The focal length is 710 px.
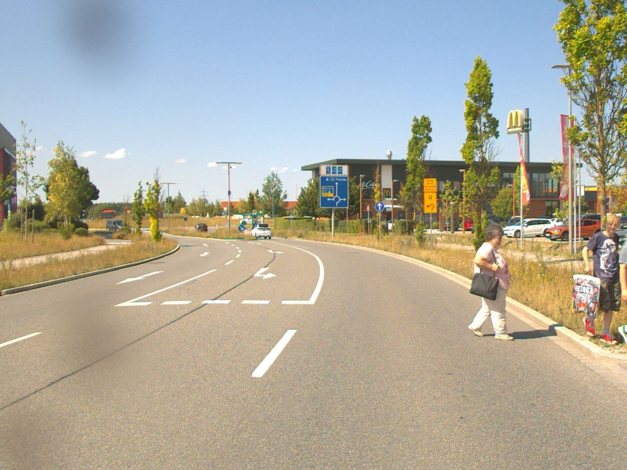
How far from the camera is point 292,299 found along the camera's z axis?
13863 mm

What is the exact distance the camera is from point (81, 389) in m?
6.63

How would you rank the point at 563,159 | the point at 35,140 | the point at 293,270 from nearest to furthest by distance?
the point at 293,270, the point at 563,159, the point at 35,140

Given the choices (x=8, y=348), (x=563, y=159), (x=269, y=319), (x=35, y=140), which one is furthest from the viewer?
(x=35, y=140)

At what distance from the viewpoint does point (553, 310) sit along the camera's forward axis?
11348 millimetres

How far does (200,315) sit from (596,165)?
736cm

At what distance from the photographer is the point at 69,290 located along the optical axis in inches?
696

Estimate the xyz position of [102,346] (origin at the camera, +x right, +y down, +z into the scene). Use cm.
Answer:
(-257, 130, 883)

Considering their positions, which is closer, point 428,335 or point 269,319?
point 428,335

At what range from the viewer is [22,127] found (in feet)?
131

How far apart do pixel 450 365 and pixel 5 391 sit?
442 centimetres

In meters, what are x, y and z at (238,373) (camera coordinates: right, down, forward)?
(-0.76, 1.35, 7.30)

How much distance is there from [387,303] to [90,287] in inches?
348

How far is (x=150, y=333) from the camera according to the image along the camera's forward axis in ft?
32.0

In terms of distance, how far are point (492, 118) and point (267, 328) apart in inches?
617

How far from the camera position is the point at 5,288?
1721cm

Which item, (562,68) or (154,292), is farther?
(154,292)

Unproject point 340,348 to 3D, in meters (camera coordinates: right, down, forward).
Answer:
(0.33, 1.31, 8.60)

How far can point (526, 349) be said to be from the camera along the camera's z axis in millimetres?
8696

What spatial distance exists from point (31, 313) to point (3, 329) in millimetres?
2109

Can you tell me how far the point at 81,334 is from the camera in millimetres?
9921

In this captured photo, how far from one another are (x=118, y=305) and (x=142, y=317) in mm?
2066

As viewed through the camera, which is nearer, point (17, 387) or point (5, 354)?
point (17, 387)
